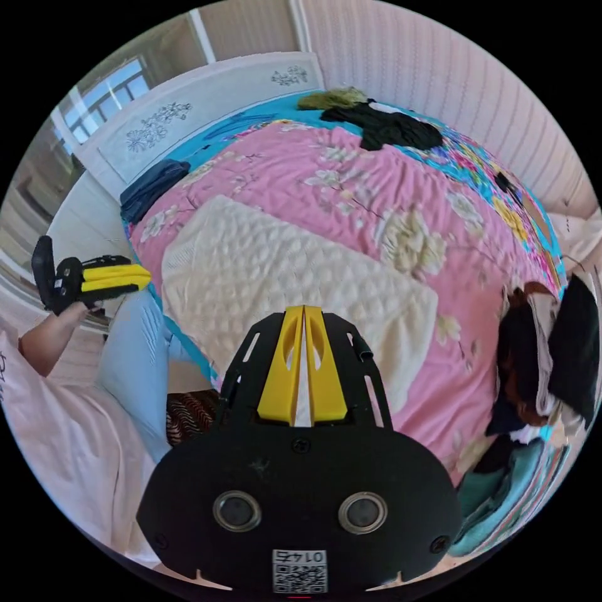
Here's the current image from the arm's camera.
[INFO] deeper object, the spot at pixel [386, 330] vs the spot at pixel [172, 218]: the spot at pixel [172, 218]
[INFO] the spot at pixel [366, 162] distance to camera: 14.4 inches
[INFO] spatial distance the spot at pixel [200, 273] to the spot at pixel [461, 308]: 19.3 inches
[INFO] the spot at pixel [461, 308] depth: 9.3 inches
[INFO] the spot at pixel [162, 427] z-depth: 9.9 inches
